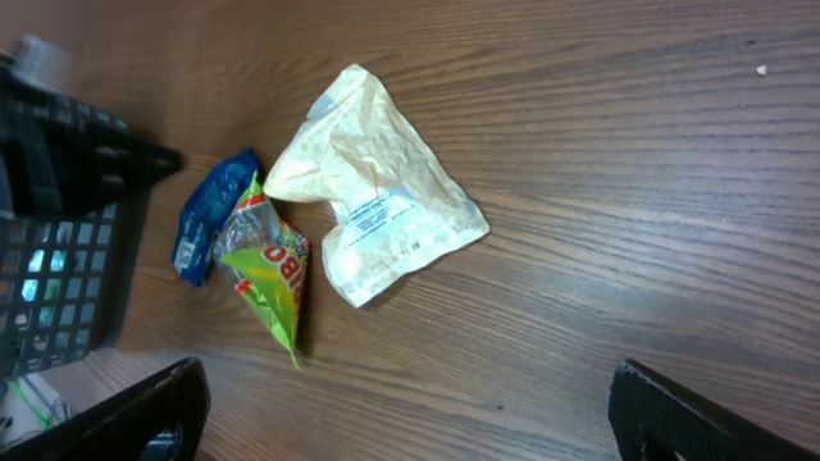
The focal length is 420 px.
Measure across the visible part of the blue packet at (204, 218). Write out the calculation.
Actual span ≈ 15.5 cm
Opposite edges: (179, 272), (236, 155)
Span in the image = sqrt((236 - 179)^2 + (272 - 155)^2) = 130 px
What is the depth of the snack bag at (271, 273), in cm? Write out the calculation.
Actual span ≈ 8.1 cm
Opposite edges: (242, 296), (308, 245)
Span in the image = sqrt((308 - 242)^2 + (296 - 245)^2) = 83 px
Depth = focal length * actual span / span in the image = 420 * 8.1 / 83 = 41.0 cm
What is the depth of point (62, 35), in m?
0.85
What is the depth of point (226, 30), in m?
0.55
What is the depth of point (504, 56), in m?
0.34
